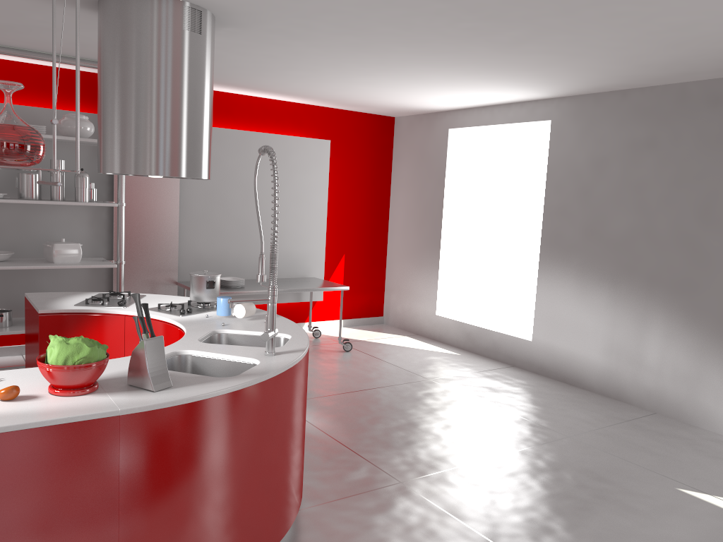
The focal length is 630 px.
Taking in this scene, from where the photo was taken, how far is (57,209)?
17.9 feet

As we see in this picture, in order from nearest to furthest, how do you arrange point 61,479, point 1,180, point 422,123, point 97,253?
point 61,479
point 1,180
point 97,253
point 422,123

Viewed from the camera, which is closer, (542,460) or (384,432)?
(542,460)

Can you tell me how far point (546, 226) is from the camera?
588cm

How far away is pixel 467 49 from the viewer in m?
4.14

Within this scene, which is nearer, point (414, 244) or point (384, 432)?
point (384, 432)

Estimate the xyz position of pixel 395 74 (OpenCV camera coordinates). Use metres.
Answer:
(0.28, -1.60, 5.09)

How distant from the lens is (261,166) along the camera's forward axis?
6.50 m

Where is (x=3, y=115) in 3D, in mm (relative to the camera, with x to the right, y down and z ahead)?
(-1119, -487, 1960)

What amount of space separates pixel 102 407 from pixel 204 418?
0.35 m

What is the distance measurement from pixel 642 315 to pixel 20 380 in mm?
4533

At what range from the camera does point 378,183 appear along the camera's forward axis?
304 inches

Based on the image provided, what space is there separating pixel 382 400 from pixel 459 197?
9.96 ft

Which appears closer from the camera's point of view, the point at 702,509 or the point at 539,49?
the point at 702,509

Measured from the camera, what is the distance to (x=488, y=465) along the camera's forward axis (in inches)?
152

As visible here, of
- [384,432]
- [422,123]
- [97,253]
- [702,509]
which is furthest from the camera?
[422,123]

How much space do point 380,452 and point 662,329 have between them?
8.44ft

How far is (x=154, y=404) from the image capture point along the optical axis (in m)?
2.07

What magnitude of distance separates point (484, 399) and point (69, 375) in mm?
3738

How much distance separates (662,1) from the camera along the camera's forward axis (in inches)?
118

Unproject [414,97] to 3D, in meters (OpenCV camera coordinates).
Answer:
(0.52, -1.71, 6.16)

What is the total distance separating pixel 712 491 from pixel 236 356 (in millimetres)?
2905

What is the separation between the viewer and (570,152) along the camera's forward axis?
565 cm
